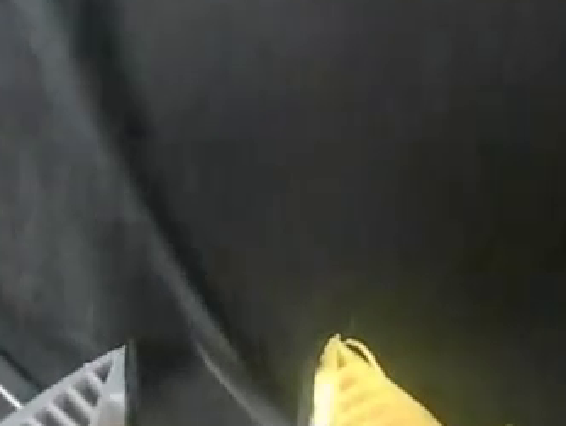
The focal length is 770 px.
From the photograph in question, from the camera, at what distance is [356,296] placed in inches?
4.68

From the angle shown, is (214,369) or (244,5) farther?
(214,369)

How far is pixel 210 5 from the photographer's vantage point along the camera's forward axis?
9.9 cm

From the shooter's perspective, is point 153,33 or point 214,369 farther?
point 214,369

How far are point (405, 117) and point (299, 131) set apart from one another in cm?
1.5

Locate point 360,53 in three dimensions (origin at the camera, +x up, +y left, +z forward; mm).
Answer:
(21, -10, 104)

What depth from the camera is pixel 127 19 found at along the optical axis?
0.321 feet

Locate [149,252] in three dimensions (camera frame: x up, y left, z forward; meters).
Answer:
(-0.006, 0.019, 0.111)

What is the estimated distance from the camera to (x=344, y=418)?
4.27 inches

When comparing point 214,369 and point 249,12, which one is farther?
point 214,369

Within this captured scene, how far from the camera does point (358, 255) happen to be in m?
0.116

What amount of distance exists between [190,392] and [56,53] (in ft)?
0.187

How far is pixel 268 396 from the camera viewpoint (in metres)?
0.125

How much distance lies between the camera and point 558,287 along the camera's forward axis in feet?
0.403

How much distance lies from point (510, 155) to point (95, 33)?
5.9 cm

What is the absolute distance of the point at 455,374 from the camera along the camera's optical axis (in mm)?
127

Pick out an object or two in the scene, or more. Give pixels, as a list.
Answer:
- black cord [119, 160]
